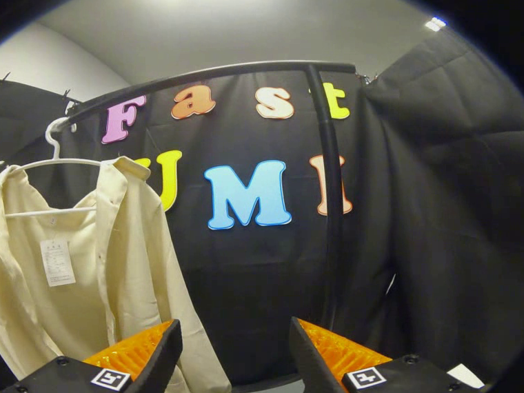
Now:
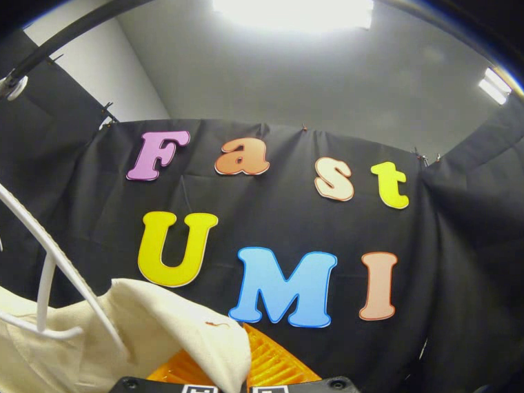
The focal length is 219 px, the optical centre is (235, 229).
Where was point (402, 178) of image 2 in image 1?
[341, 94]
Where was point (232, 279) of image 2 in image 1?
[204, 195]
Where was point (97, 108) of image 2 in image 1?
[58, 98]
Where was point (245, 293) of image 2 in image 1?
[217, 204]
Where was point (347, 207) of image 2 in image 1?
[290, 123]
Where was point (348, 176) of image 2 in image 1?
[287, 99]
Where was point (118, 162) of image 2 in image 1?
[92, 133]
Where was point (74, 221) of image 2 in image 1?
[68, 187]
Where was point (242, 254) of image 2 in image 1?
[207, 174]
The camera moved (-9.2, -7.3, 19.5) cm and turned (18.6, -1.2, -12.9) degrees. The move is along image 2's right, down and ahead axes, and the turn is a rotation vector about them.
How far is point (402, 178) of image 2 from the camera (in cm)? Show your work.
Match in image 1: (341, 94)
Lens distortion: too large to triangulate
Estimated depth: about 76.4 cm
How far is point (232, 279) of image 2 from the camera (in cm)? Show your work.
Match in image 1: (204, 195)
Lens distortion: too large to triangulate
Estimated depth: about 68.7 cm
